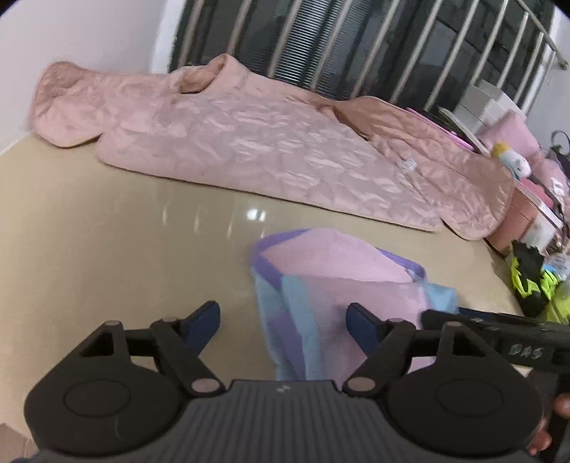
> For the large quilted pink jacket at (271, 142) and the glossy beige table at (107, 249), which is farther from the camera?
the large quilted pink jacket
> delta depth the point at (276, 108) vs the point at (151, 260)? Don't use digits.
thirty-nine centimetres
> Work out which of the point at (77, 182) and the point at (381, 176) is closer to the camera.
the point at (77, 182)
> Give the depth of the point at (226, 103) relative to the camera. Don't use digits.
forty-eight centimetres
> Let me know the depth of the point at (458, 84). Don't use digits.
sixty-seven centimetres
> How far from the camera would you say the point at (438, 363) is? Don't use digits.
six centimetres
